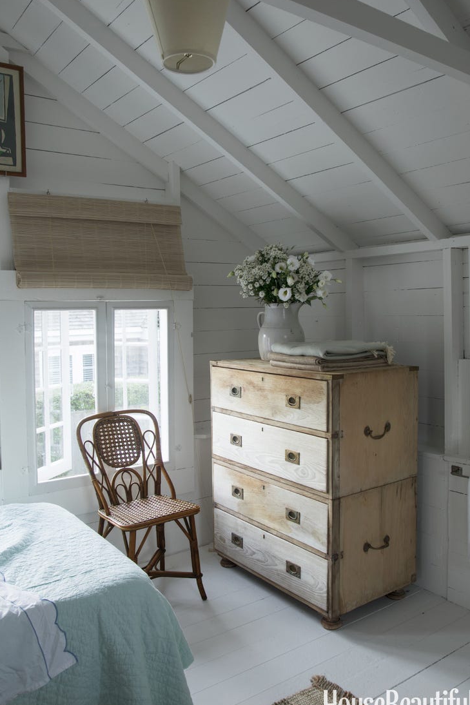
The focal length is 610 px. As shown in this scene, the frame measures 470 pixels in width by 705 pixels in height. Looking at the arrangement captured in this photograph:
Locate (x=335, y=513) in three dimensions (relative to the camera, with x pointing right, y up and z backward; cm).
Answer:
(41, -65, -247)

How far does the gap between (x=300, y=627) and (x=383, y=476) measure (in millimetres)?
725

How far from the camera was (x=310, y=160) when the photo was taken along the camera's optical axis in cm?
270

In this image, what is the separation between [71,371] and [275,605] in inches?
57.8

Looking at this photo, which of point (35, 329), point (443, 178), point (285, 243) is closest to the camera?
point (443, 178)

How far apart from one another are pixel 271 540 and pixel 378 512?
505 mm

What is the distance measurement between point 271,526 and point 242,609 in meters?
0.38

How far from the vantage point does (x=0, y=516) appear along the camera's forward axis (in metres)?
2.37

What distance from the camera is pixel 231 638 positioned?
2.47 metres

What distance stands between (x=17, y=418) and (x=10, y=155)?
1207 millimetres

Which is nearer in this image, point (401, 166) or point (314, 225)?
point (401, 166)

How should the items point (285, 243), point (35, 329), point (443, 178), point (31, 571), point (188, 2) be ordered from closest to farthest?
1. point (188, 2)
2. point (31, 571)
3. point (443, 178)
4. point (35, 329)
5. point (285, 243)

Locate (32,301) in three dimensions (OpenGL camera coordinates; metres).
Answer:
(-0.96, 0.24, -2.87)

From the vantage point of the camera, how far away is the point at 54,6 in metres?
2.28

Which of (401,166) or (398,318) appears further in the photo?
(398,318)

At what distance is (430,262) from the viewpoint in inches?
113

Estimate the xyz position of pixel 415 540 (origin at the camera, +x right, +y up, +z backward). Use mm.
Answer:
(828, -863, -2793)

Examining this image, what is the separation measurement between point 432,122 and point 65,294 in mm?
1784

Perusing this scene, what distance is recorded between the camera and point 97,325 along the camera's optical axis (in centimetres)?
307

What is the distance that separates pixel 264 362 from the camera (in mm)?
2963

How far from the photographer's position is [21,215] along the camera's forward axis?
9.26 feet

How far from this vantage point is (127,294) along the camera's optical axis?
311 centimetres

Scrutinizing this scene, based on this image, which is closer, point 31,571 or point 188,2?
point 188,2
